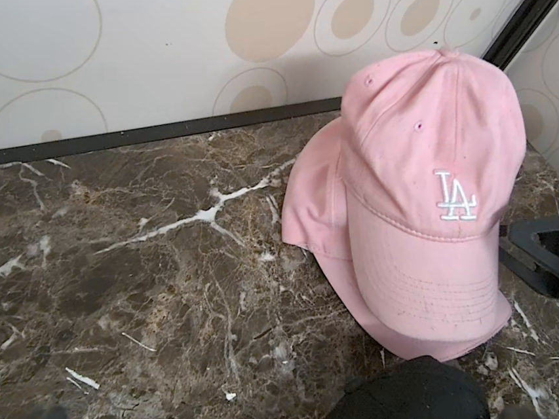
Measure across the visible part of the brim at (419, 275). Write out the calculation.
Physical size: about 12.7 cm
Edges: (352, 260), (502, 295)
Apparent size = sqrt((502 - 352)^2 + (295 - 260)^2) = 154 px
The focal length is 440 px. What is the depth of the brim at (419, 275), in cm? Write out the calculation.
Distance from the camera = focal length * physical size / apparent size = 440 * 12.7 / 154 = 36.3 cm
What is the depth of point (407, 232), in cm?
33.9
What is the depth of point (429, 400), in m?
0.29
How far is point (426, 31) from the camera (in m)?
0.61
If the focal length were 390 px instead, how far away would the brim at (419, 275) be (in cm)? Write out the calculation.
Distance from the camera = focal length * physical size / apparent size = 390 * 12.7 / 154 = 32.2 cm
